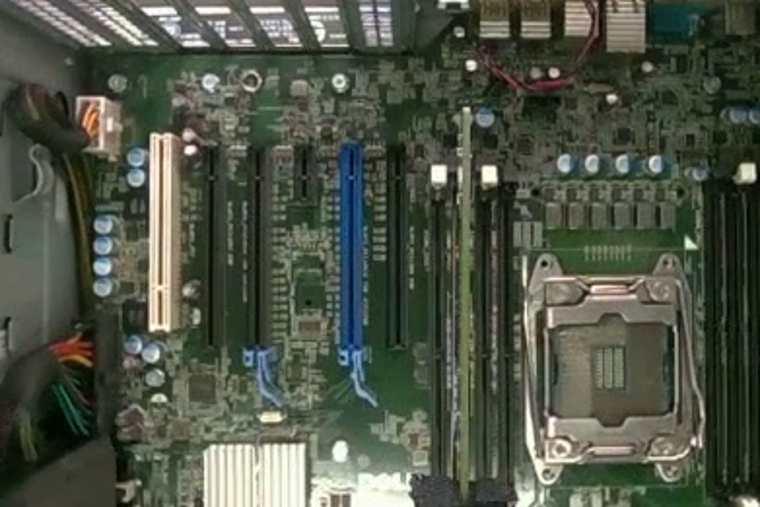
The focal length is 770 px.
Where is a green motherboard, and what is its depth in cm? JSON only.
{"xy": [376, 202], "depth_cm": 34.7}
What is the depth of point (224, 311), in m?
0.343
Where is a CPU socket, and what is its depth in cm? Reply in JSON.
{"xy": [613, 397], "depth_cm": 34.5}
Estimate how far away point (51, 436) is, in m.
0.308
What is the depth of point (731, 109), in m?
0.347
